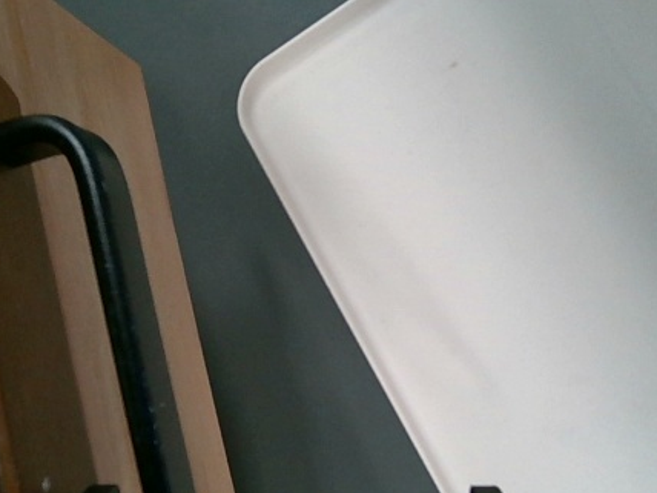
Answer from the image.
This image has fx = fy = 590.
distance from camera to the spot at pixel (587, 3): 36.8 centimetres
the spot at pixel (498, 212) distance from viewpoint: 37.1 centimetres
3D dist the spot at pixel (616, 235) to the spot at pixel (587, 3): 14.1 centimetres
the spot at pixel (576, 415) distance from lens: 35.1 centimetres
